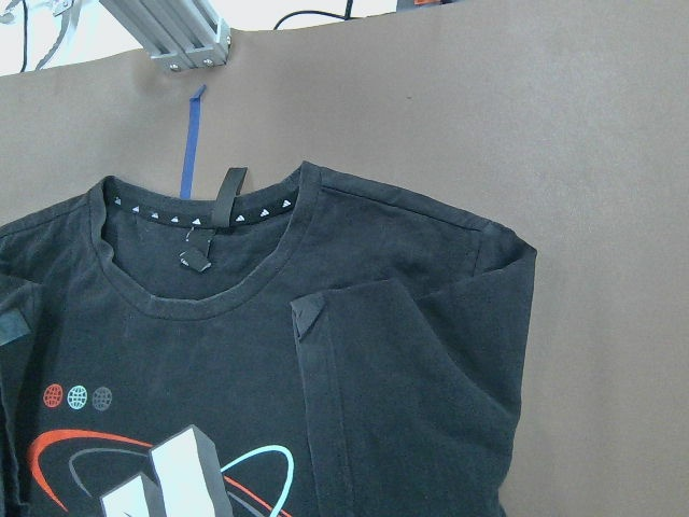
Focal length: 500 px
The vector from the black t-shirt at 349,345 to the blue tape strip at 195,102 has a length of 10 inches.
